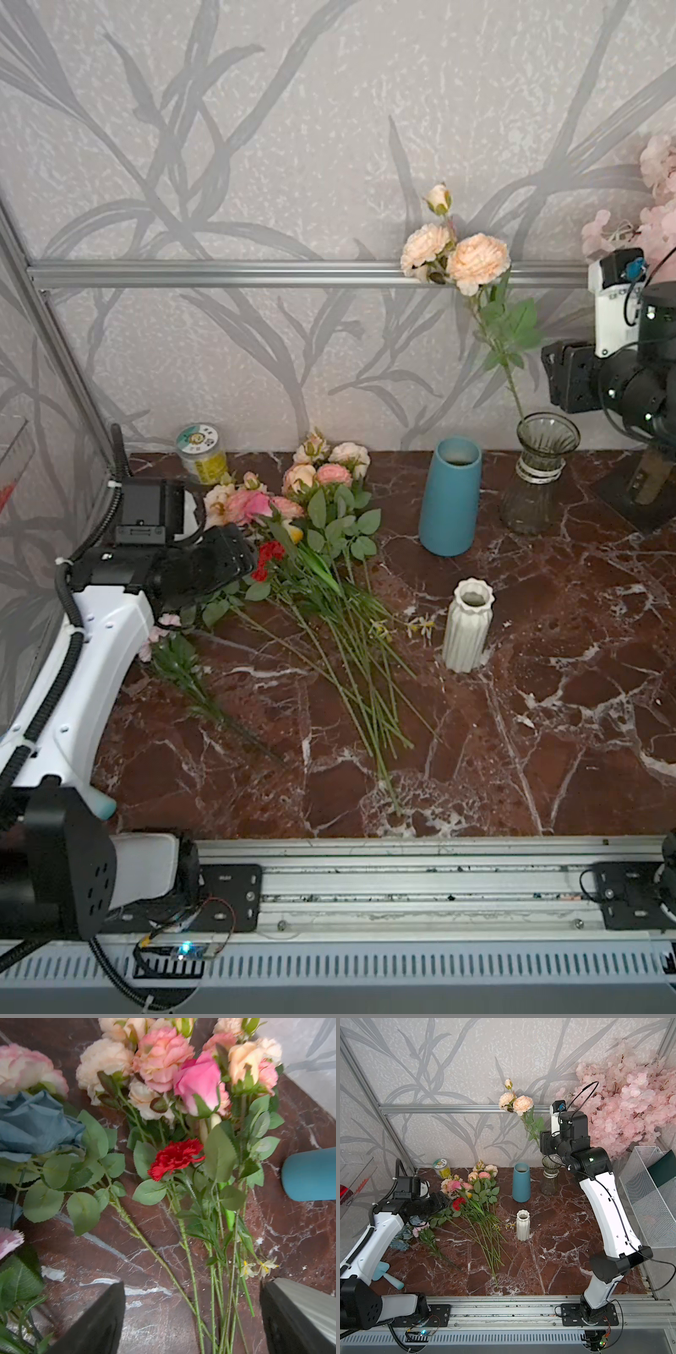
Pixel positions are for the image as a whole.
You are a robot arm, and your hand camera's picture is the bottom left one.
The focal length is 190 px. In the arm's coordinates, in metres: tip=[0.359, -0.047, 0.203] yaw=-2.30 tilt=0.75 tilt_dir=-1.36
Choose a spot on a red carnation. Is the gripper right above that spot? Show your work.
Red carnation: pixel (175, 1157)
Where the gripper would land: (127, 1238)
Error right in the image ≈ 0.033 m
Error up in the image ≈ 0.092 m
Image right, in the arm's axes = (cos(yaw), sin(yaw)) = (cos(-2.30), sin(-2.30)) = (-0.666, -0.746)
Image up, in the arm's axes = (-sin(yaw), cos(yaw)) = (0.746, -0.666)
Move = error right · image right + error up · image up = 0.033 · (-0.666, -0.746) + 0.092 · (0.746, -0.666) = (0.047, -0.086) m
Goal = tip + move = (0.359, -0.047) + (0.047, -0.086) = (0.406, -0.133) m
Distance to move = √(0.047² + (-0.086)²) = 0.098 m
Lined up (within 0.02 m)? 0.098 ≥ 0.02, so no
